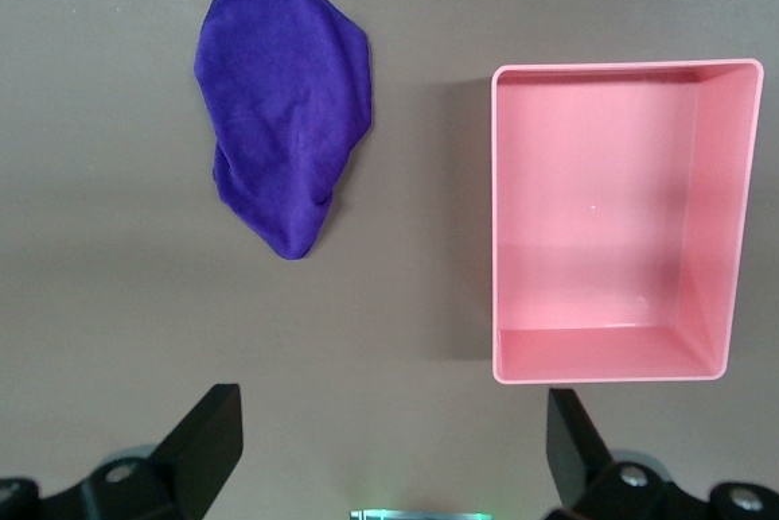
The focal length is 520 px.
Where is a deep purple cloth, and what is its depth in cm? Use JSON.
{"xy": [283, 63], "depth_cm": 56.0}
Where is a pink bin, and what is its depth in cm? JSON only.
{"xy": [623, 159], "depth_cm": 57.4}
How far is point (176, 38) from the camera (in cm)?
55.8
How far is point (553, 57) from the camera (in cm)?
55.2
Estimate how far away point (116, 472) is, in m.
0.10
